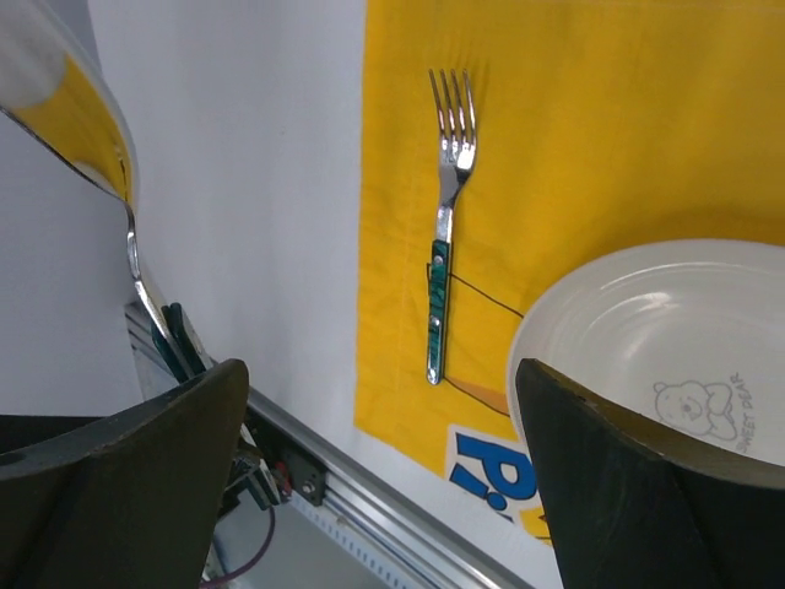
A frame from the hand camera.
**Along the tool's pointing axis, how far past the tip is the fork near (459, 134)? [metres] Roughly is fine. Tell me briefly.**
Around 0.17 meters forward.

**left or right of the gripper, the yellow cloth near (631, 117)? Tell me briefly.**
That's right.

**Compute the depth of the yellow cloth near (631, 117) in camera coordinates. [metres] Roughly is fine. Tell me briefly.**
Roughly 0.22 meters.

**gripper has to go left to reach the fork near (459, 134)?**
No

